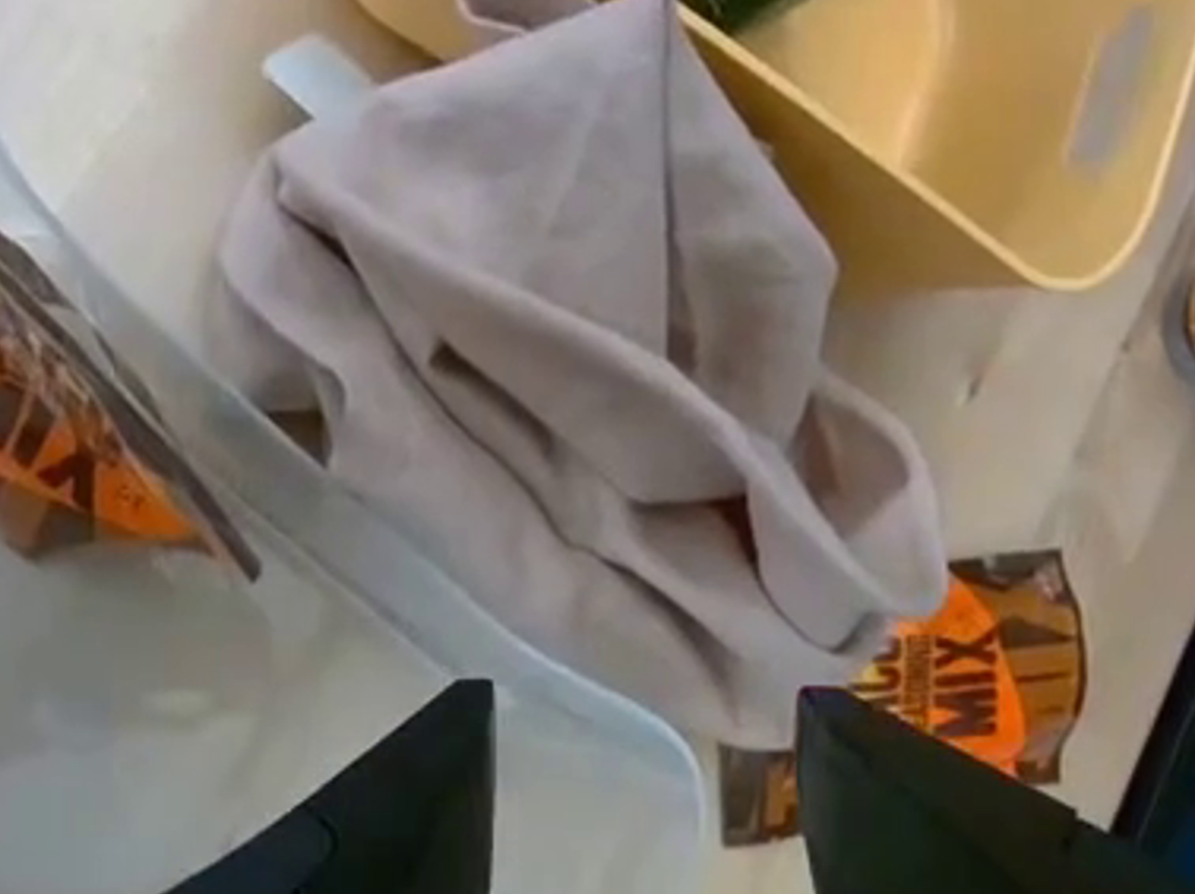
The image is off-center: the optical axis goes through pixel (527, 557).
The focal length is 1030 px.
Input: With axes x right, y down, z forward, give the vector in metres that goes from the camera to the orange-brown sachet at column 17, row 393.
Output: (-0.082, -0.027, 0.164)
